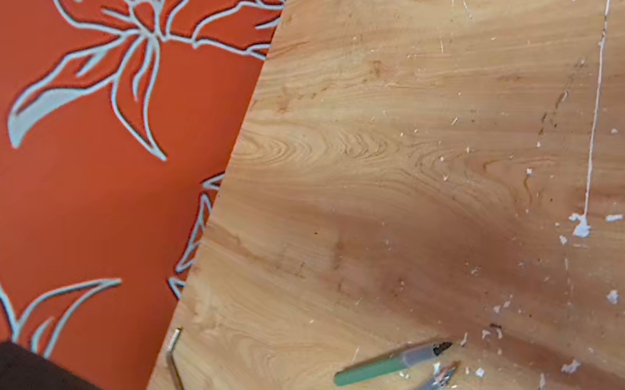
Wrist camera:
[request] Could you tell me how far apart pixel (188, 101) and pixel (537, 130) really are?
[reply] ~0.565 meters
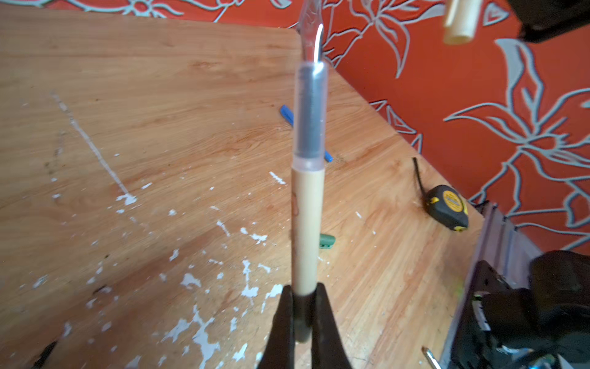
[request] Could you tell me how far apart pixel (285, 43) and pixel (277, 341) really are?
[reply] ~0.648 meters
